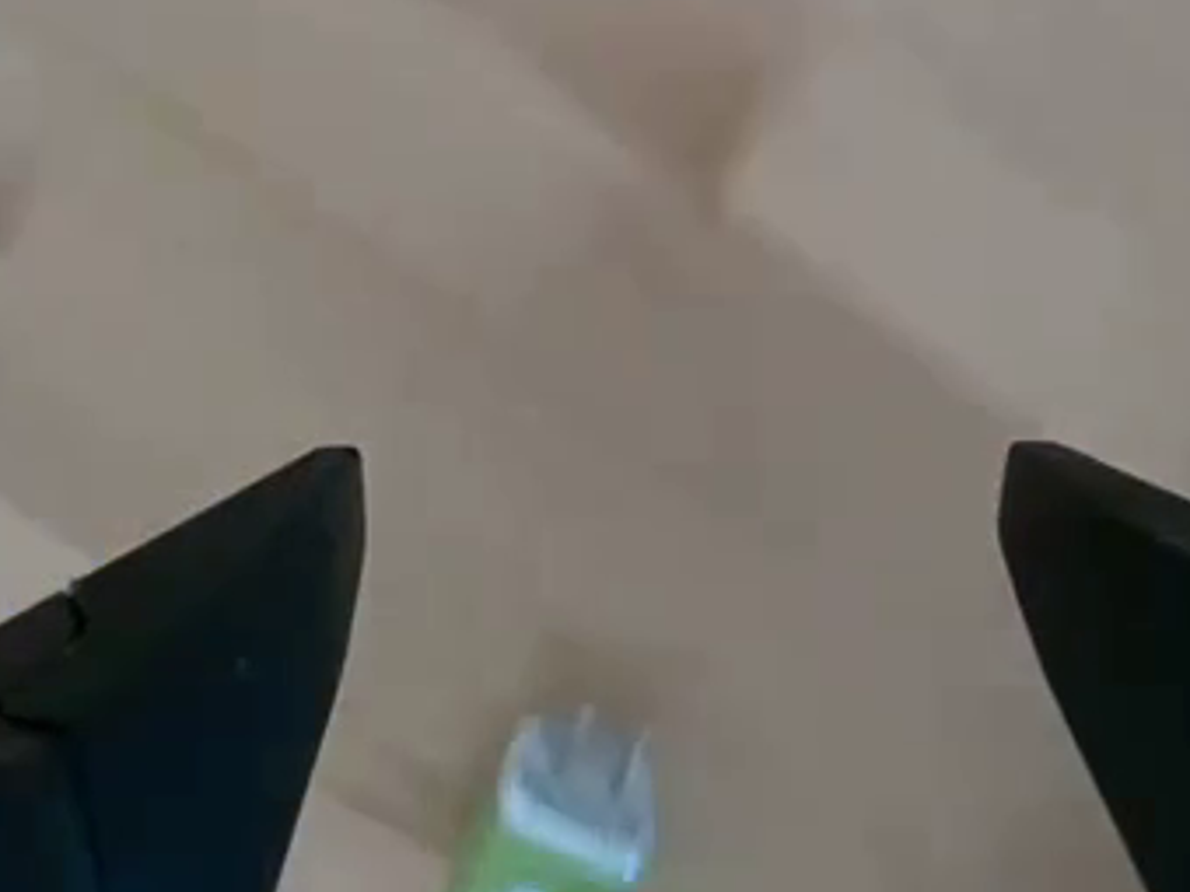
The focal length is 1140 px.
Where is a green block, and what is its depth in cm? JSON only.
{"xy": [554, 827], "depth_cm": 22.3}
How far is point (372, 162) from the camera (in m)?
0.23
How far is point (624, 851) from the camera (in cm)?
22.6
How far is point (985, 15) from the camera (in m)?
0.22
